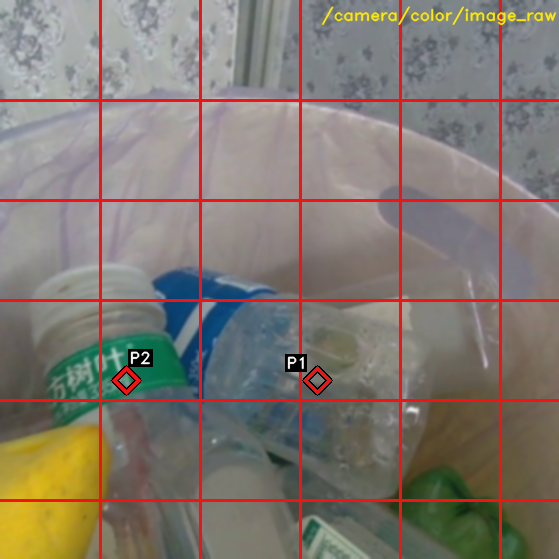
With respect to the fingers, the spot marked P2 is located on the left.
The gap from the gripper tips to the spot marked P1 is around 68 millimetres.
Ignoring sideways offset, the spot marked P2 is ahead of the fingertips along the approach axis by 40 millimetres.
